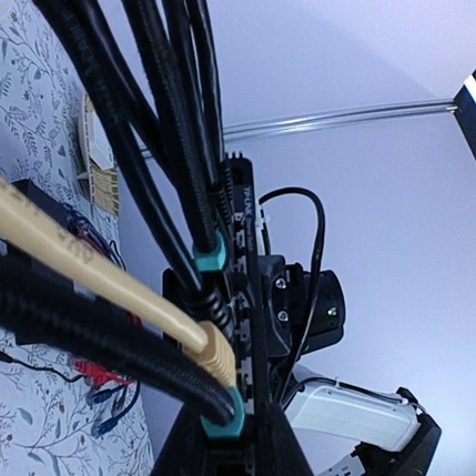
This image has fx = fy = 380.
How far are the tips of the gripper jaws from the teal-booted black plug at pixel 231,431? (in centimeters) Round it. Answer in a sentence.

The teal-booted black plug at pixel 231,431 sits 3 cm from the gripper's fingertips.

